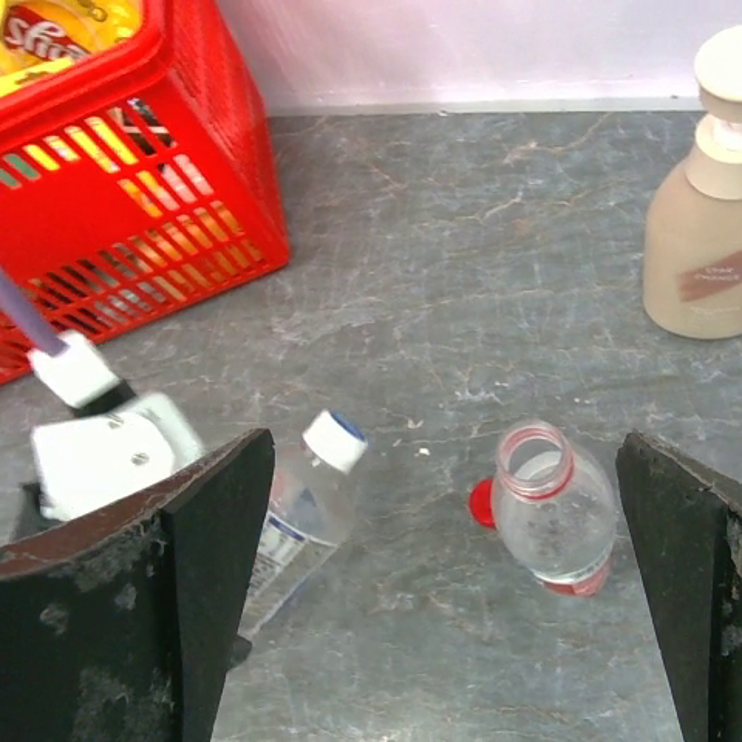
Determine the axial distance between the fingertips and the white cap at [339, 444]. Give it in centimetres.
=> 8.7 centimetres
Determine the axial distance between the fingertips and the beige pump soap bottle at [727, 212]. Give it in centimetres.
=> 18.6 centimetres
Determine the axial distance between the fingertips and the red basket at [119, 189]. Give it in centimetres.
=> 29.6 centimetres
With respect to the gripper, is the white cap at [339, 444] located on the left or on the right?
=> left
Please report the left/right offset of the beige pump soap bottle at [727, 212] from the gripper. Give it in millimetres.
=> right: 151 millimetres
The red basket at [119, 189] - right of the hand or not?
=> no
